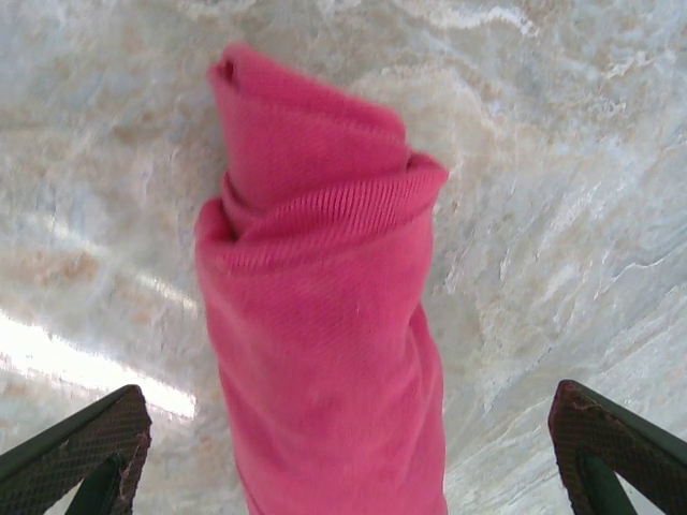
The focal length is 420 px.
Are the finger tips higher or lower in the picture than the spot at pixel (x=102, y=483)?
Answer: Higher.
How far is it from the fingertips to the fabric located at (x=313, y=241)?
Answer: 0.038m.
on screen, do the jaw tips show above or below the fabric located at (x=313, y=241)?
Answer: Below.
